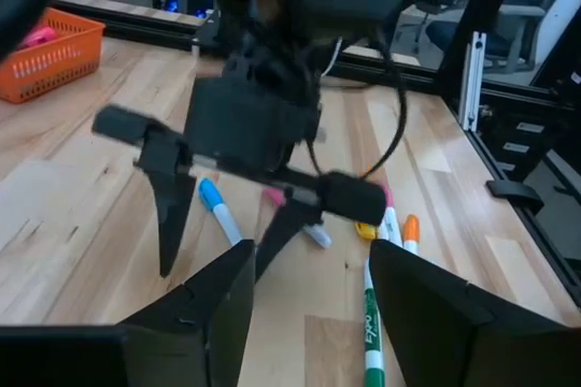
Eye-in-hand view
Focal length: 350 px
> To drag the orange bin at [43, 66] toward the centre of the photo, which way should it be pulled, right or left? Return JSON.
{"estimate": "right"}
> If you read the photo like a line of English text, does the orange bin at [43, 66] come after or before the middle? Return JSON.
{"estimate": "before"}
